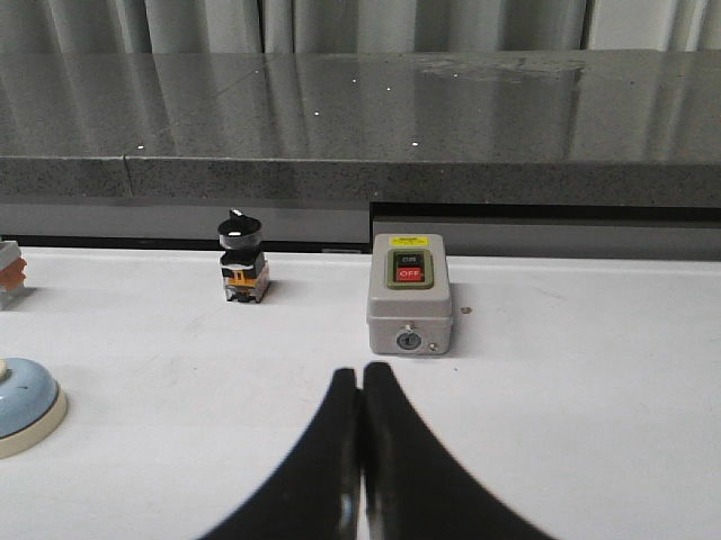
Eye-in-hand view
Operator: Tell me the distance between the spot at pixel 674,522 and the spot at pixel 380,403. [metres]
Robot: 0.263
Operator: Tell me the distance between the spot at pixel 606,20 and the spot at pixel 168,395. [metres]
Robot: 0.964
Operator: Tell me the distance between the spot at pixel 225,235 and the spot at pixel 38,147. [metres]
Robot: 0.235
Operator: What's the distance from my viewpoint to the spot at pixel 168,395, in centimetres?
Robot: 36.9
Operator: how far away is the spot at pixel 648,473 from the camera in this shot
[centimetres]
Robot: 30.5
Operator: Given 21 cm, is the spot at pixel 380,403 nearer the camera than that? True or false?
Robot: true
